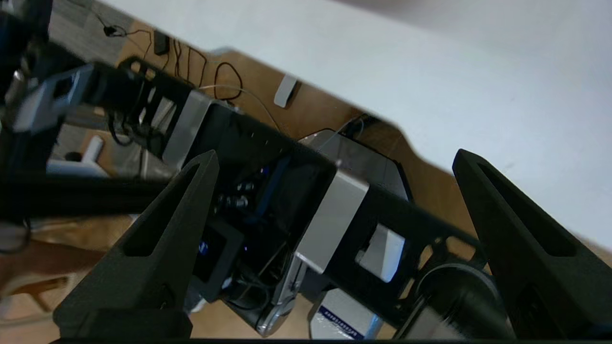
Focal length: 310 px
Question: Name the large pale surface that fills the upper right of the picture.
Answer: A white tabletop

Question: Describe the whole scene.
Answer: A tilted view looks down past the edge of a white tabletop, with dark gripper fingers at the left and right. Beside and below the table are a long black organizer holding various items, some cables and a brown floor.

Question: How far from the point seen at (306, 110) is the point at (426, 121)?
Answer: approx. 415 mm

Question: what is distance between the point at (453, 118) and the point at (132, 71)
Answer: approx. 576 mm

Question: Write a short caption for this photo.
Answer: Looking past a table edge at clutter below

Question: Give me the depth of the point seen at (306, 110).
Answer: approx. 783 mm

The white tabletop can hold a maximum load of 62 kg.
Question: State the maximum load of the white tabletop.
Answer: The white tabletop can hold a maximum load of 62 kg.

